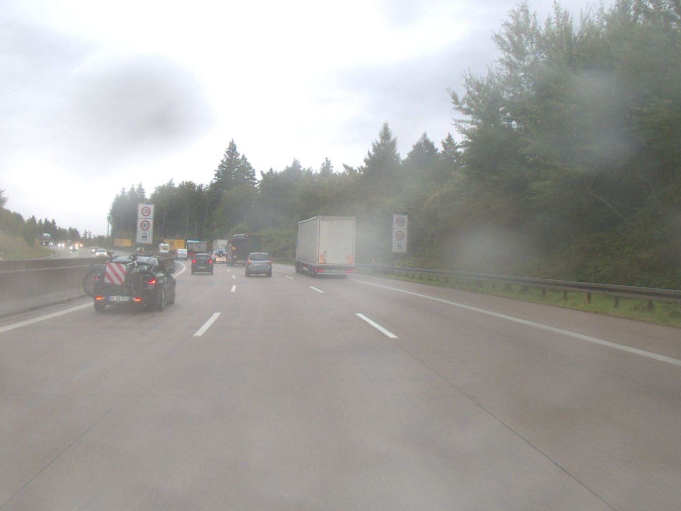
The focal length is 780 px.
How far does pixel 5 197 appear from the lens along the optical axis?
17135 mm

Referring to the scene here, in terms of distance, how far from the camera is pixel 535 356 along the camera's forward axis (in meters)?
12.3

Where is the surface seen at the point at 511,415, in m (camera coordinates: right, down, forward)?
(1.68, 1.50, 7.73)

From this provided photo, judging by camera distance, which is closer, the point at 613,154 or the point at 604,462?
the point at 604,462

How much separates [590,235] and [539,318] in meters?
17.7

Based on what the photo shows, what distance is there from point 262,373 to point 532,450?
15.2 ft

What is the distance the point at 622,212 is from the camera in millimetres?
37681

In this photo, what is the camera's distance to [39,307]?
17395mm

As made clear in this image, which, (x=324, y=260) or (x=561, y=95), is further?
(x=324, y=260)

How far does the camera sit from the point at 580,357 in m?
12.3

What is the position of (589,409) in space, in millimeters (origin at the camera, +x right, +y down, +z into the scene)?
(2530, 1494, 8054)

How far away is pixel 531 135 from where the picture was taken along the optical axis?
43332 mm

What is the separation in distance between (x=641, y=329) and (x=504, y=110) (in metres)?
29.8

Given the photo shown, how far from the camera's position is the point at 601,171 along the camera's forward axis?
36.3 m

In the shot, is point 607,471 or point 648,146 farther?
point 648,146

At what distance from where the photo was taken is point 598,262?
1341 inches

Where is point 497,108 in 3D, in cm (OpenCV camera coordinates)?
(932, -830, 4655)

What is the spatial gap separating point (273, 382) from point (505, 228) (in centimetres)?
4210

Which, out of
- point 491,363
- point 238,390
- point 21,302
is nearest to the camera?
point 238,390

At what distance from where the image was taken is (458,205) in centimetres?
5626

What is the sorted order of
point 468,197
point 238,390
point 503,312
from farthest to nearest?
1. point 468,197
2. point 503,312
3. point 238,390

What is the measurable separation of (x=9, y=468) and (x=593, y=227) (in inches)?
1474

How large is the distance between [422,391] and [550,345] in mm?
5569
